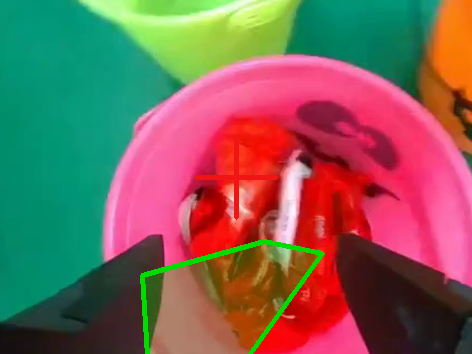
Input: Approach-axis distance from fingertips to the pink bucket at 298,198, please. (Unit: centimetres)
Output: 8
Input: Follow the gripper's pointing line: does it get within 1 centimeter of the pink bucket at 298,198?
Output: no
